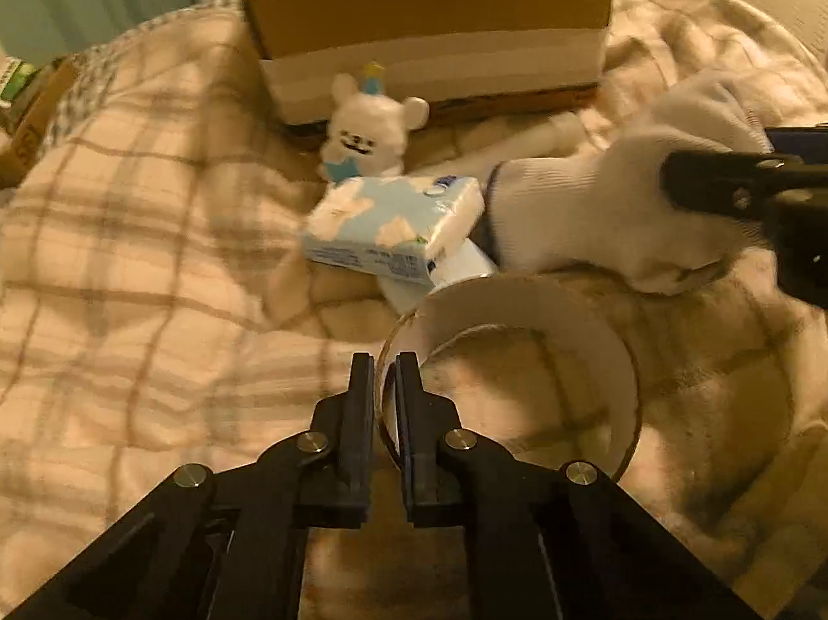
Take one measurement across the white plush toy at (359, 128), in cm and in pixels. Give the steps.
Physical span ~ 4.4 cm
Edges: (328, 123), (408, 137)
Span in pixels = sqrt((408 - 328)**2 + (137 - 123)**2) = 81 px
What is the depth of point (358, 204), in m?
0.176
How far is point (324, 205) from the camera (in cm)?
18.7
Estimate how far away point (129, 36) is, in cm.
31.7
